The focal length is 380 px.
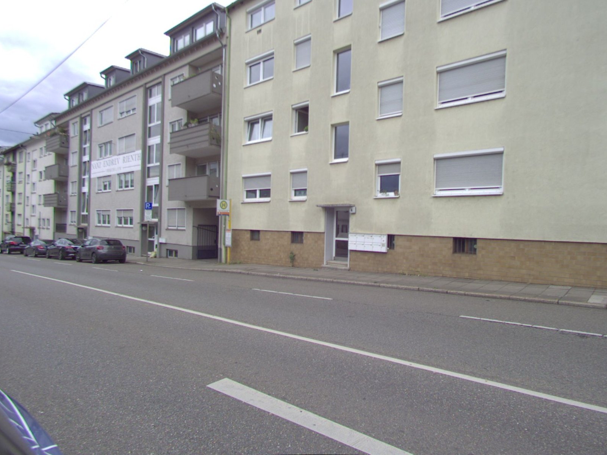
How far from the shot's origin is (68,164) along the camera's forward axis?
40061 millimetres

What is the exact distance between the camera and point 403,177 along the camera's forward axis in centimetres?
1343

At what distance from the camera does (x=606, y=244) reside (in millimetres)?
9531

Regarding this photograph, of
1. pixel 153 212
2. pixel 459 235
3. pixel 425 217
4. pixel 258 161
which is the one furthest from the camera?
pixel 153 212

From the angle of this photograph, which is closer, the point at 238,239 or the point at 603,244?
the point at 603,244

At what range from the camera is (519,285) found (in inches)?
415

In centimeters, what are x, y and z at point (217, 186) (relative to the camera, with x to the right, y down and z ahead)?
(-464, -216, 2078)

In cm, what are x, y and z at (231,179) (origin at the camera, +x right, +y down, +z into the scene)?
(-377, -247, 2024)

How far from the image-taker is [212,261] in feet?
76.4

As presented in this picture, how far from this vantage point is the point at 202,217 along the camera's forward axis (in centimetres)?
2333

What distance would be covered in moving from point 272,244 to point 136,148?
16.0 metres

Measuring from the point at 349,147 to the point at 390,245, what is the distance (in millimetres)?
4160

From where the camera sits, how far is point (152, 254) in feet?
84.7

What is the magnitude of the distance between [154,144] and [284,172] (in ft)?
43.9

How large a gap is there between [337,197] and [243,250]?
6485 millimetres

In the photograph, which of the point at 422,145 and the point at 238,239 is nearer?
the point at 422,145

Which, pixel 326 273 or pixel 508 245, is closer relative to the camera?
pixel 508 245

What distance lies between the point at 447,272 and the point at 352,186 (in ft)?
16.1

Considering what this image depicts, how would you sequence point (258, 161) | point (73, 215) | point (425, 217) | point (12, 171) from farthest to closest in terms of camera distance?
point (12, 171) > point (73, 215) > point (258, 161) > point (425, 217)

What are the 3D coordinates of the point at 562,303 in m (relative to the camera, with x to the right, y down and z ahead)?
(5.85, 1.67, 8.31)

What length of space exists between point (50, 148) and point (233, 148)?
95.1ft

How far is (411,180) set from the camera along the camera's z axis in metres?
13.2

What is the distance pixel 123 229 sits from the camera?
29.3 m
